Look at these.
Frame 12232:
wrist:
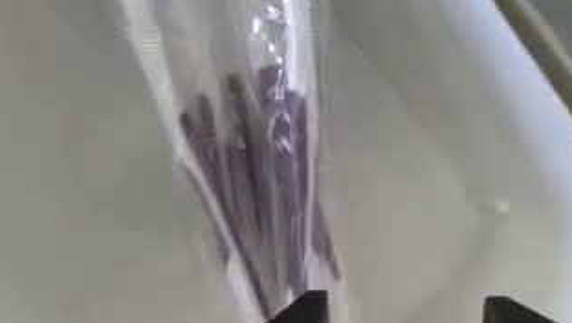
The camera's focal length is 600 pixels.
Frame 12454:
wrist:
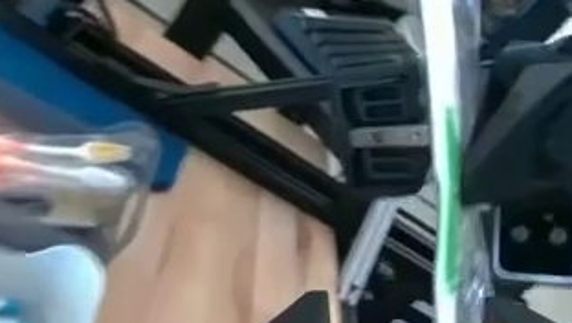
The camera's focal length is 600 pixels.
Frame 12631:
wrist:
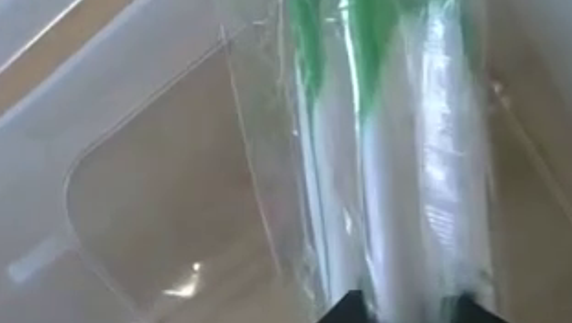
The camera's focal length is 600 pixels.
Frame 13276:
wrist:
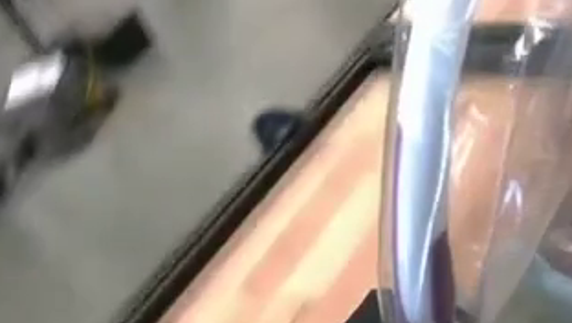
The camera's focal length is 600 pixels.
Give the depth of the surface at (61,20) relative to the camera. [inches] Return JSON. {"estimate_in": 146.3}
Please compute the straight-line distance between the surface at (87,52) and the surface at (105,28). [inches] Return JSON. {"estimate_in": 6.6}
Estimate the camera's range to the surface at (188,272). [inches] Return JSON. {"estimate_in": 22.3}
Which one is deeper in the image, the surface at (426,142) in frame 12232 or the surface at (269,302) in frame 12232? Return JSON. {"estimate": "surface at (426,142) in frame 12232"}
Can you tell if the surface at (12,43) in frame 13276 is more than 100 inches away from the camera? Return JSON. {"estimate": true}
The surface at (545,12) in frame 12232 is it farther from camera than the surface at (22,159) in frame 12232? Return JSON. {"estimate": true}
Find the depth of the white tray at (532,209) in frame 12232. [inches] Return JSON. {"estimate_in": 7.2}
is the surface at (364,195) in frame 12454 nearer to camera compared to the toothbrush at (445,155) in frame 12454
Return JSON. {"estimate": false}
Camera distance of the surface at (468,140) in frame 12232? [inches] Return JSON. {"estimate_in": 7.9}
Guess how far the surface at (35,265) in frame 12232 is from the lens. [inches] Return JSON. {"estimate_in": 7.5}
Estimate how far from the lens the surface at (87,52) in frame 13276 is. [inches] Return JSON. {"estimate_in": 131.2}
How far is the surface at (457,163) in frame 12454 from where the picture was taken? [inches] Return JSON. {"estimate_in": 7.3}
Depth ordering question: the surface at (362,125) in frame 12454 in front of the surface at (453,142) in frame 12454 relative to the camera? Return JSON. {"estimate": false}
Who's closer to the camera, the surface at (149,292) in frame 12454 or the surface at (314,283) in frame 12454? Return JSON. {"estimate": "surface at (149,292) in frame 12454"}
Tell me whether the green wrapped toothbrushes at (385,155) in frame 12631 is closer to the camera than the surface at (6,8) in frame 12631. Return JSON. {"estimate": true}
